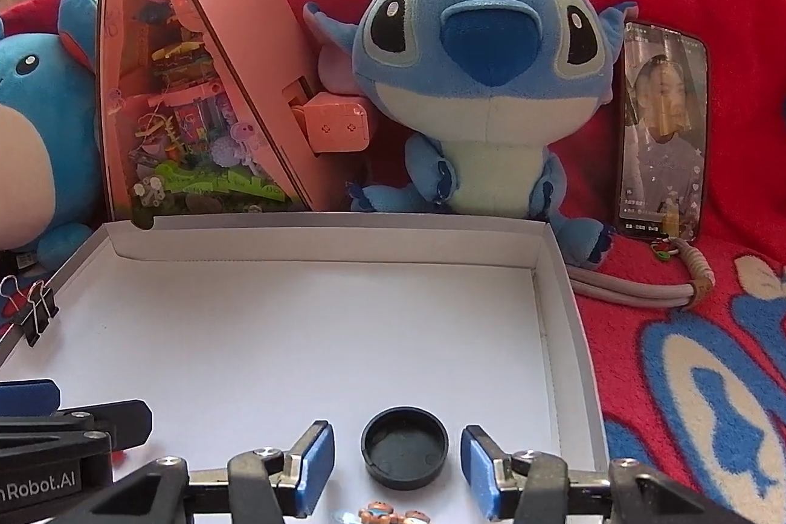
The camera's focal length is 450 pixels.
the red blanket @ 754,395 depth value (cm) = 18.3
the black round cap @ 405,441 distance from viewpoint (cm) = 17.5
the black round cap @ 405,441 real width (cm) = 3.4
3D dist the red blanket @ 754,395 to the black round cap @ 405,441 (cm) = 18.7
